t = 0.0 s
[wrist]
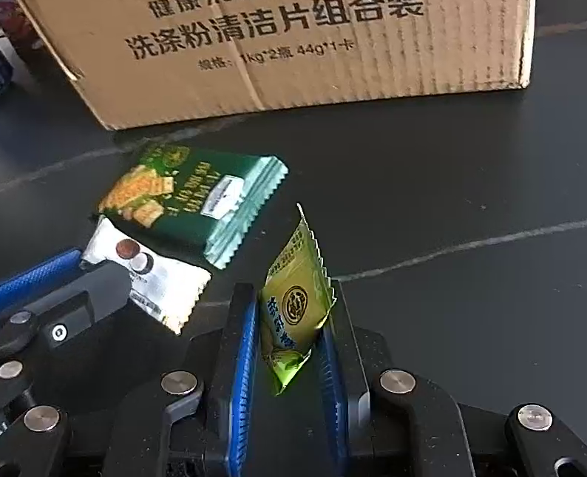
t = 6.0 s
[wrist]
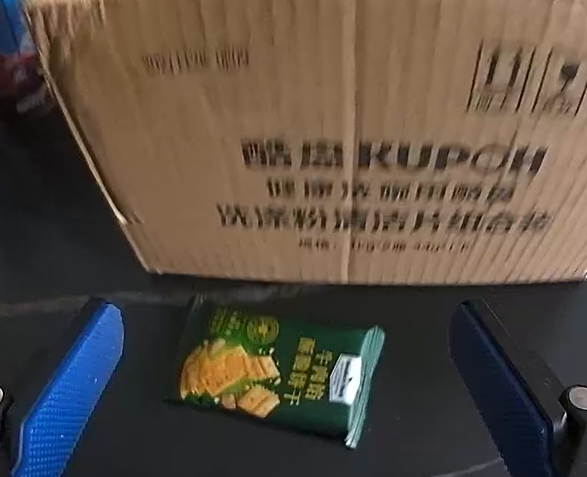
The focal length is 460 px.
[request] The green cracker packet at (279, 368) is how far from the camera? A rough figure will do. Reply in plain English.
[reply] Estimated at 184 millimetres.
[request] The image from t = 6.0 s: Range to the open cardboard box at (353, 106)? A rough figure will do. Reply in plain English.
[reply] 129 millimetres.
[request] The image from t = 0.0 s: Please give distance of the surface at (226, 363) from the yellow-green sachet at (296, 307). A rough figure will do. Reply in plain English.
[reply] Just about 25 millimetres.
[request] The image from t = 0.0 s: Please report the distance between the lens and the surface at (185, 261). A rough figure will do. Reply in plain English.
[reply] 181 millimetres from the camera.
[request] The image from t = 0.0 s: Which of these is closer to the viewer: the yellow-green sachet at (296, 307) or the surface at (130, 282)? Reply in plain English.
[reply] The yellow-green sachet at (296, 307) is nearer the lens.
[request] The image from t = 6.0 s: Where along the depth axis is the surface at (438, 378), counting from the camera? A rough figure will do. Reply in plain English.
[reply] Maybe 186 millimetres.
